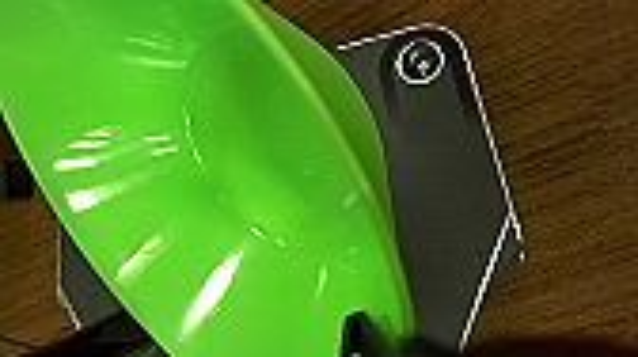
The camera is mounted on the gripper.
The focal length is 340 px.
camera-nearest of point x=305, y=89 and the green bowl located at x=214, y=180 = Point x=305, y=89
point x=108, y=252 z distance from camera = 0.186 meters
point-to-point distance point x=108, y=252–the green bowl located at x=214, y=180 = 0.068 meters
point x=317, y=244 distance from viewpoint = 0.179 meters
3D dist point x=332, y=32 to point x=138, y=195 = 0.400 meters
Distance (point x=317, y=244, point x=305, y=241) = 0.008 meters
